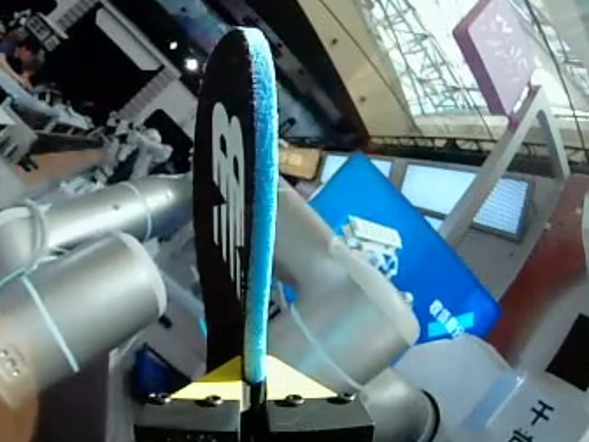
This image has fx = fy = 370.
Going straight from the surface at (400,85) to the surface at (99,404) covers 630cm.
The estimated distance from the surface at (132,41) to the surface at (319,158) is 375cm.
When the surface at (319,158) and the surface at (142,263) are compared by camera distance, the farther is the surface at (319,158).
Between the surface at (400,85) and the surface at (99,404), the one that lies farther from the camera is the surface at (400,85).
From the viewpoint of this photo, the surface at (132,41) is 529cm away.
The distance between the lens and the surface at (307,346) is 34cm.
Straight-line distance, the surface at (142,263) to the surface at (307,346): 17cm.
